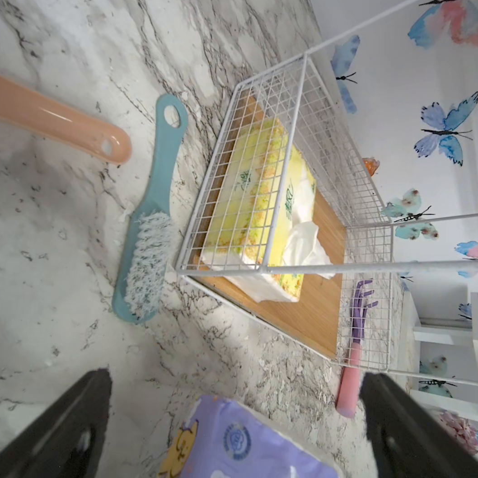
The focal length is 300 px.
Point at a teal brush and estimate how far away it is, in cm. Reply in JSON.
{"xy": [137, 298], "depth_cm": 19.2}
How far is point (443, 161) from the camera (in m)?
0.630
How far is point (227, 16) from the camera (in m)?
0.320
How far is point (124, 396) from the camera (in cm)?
19.5
